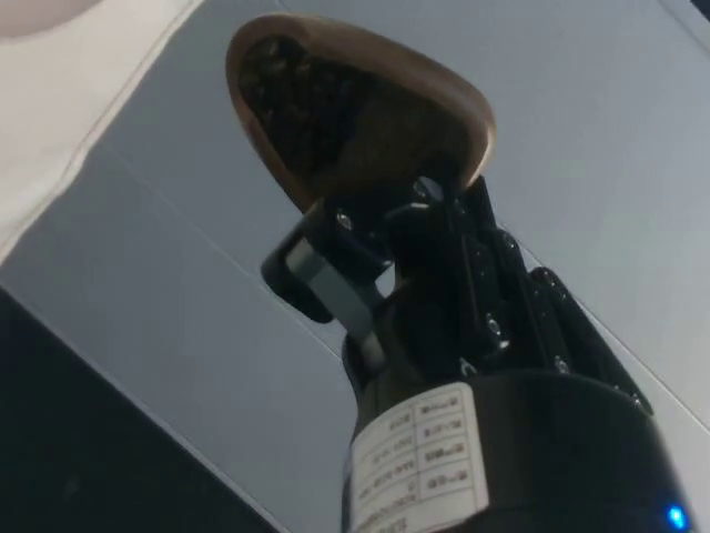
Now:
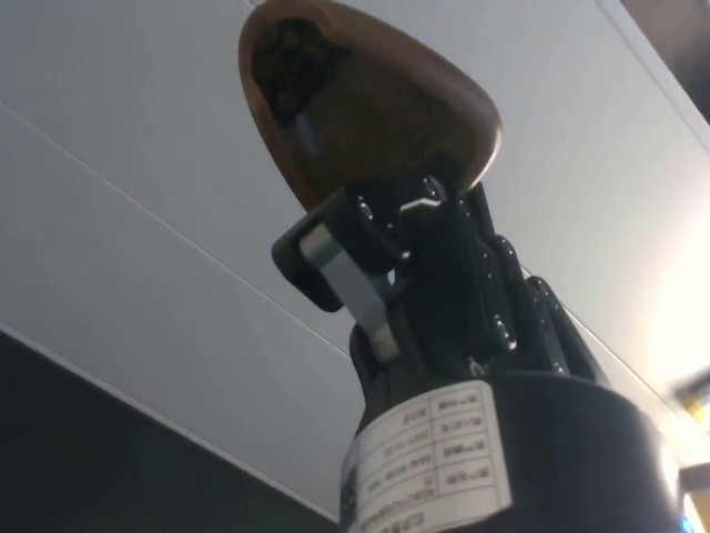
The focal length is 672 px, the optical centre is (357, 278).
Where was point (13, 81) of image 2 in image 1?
[215, 212]
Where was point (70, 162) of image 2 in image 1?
[252, 286]
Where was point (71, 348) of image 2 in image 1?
[230, 462]
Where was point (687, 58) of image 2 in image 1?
out of view
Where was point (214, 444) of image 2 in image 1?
out of view
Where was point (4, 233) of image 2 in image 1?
[189, 346]
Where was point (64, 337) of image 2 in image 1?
[226, 450]
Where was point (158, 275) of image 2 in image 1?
[316, 399]
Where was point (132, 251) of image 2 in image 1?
[296, 373]
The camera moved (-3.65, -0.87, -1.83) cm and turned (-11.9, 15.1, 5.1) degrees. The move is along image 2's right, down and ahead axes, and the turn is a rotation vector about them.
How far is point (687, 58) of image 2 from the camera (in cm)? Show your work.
In image 1: out of view, so can't triangulate
Estimated depth ≈ 127.6 cm
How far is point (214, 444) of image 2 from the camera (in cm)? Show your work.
In image 1: out of view, so can't triangulate
Estimated depth ≈ 167.2 cm
